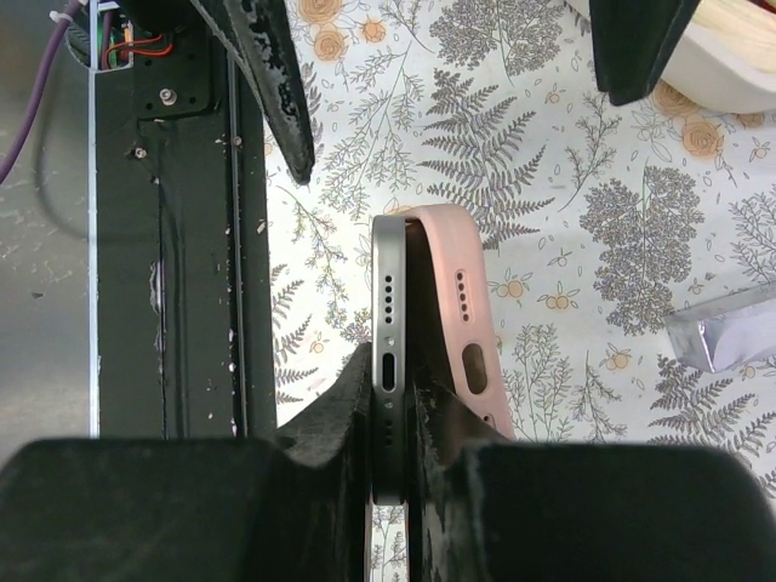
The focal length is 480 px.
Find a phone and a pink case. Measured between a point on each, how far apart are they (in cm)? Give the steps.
Phone: pixel (389, 233), depth ≈ 10.7 cm
Pink case: pixel (451, 229), depth ≈ 10.5 cm
Difference across the image ≈ 1.4 cm
Depth difference = 10.7 − 10.5 = 0.2 cm
Total distance = √(difference across the image² + depth difference²) = √(1.4² + 0.2²) = 1.4 cm
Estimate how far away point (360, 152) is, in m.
0.392
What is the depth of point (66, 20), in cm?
42.8
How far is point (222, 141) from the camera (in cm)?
40.7
